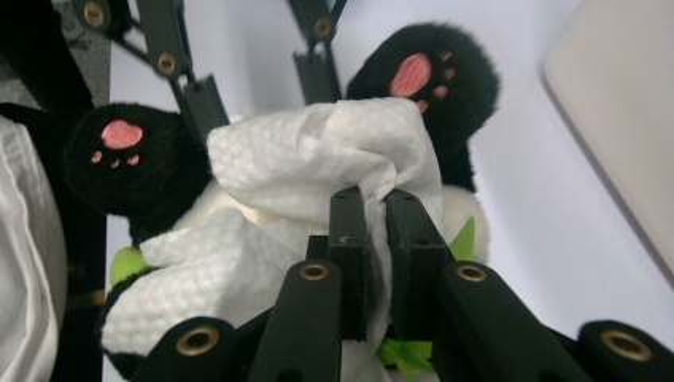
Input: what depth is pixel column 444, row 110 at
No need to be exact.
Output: ~10 centimetres
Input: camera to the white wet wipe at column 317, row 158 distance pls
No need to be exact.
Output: ~9 centimetres
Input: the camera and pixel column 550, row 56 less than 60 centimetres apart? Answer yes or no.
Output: Yes
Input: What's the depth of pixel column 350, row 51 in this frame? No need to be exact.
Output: ~29 centimetres
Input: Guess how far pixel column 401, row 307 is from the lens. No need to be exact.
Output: ~8 centimetres
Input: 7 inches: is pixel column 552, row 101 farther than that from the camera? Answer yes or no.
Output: Yes
